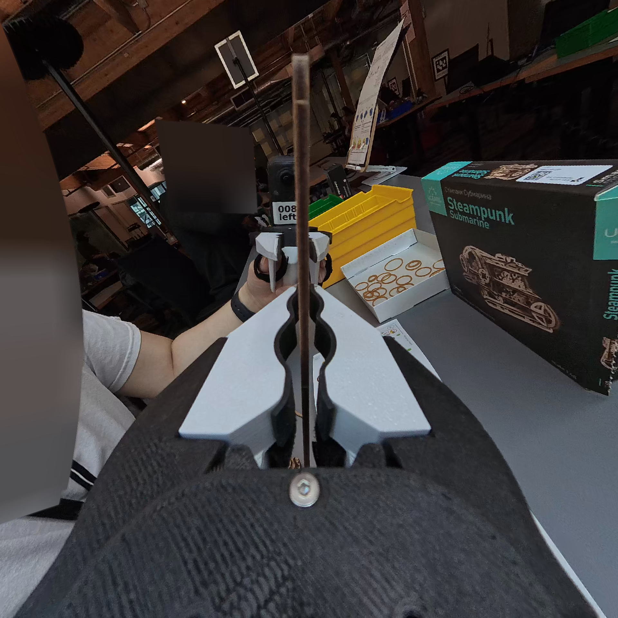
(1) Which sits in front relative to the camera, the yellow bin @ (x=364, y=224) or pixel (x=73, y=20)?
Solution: the yellow bin @ (x=364, y=224)
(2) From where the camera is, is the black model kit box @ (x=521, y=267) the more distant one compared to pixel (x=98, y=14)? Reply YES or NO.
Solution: NO
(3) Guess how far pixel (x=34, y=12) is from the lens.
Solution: ~2.68 metres
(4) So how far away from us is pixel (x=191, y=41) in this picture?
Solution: ~3.80 metres
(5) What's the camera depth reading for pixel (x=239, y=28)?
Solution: ~3.79 metres
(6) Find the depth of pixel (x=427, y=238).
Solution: ~0.49 metres
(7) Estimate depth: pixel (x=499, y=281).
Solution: ~0.25 metres
